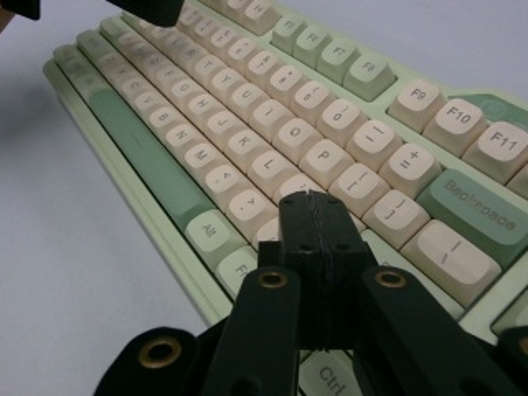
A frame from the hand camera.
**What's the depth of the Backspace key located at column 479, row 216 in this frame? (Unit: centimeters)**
Close to 12.0 cm.

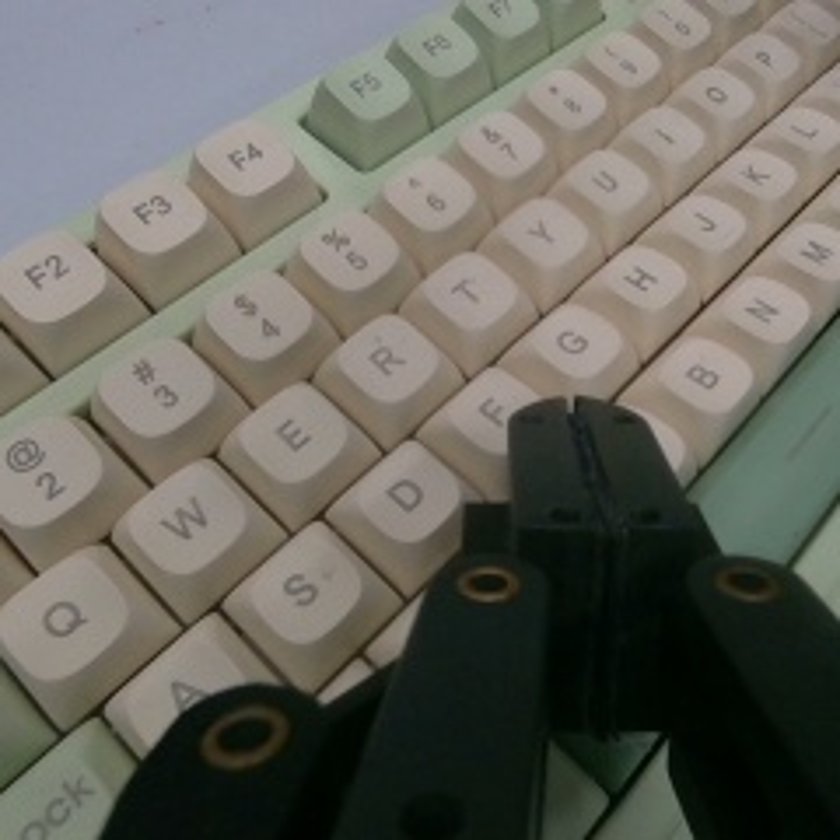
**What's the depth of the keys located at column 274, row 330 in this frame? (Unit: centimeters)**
Close to 11.8 cm.

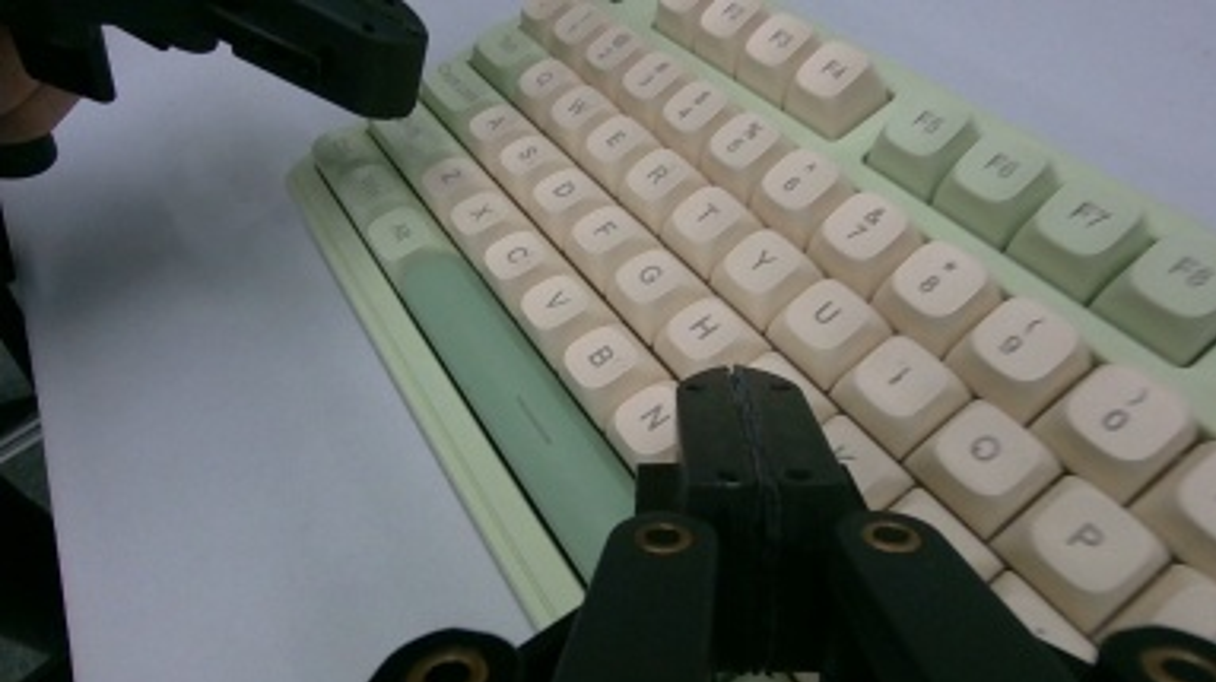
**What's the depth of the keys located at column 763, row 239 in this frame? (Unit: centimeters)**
Close to 14.5 cm.

